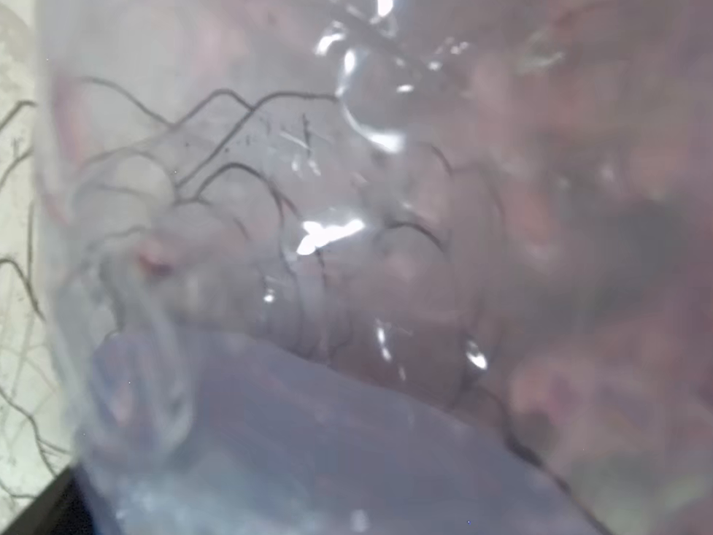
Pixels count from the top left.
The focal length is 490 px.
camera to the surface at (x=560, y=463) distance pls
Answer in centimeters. 11.8 cm
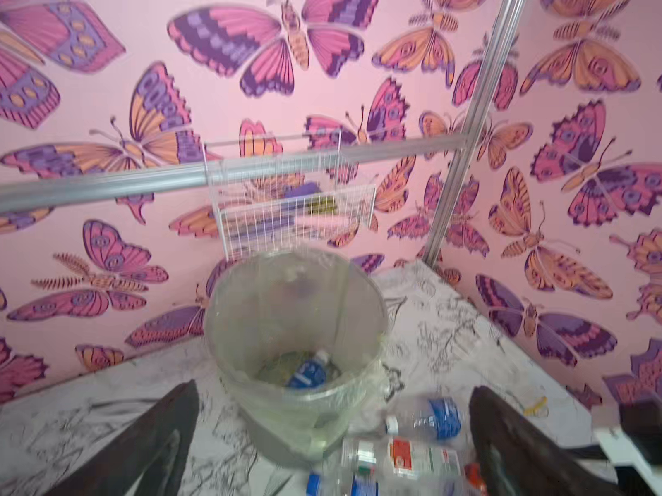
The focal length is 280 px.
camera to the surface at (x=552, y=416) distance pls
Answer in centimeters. 60.2 cm
